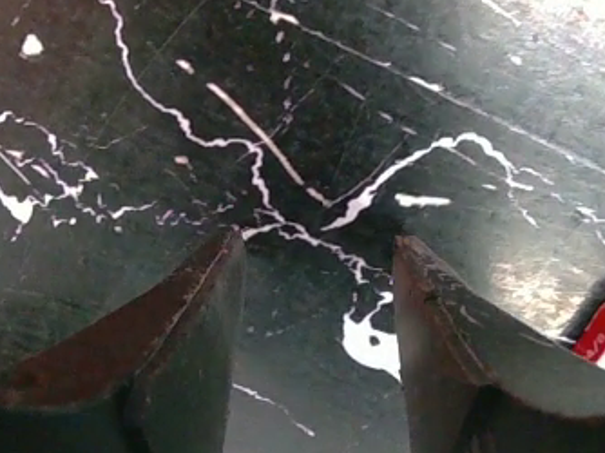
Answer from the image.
Query: What distance separates the spot at (122,292) from the camera?
Result: 166 mm
Query: What distance is the spot at (419,116) from the camera at?
Result: 143 mm
Query: How far would I have to move to get from the spot at (321,189) to the spot at (419,116) in a straight line?
Result: 26 mm
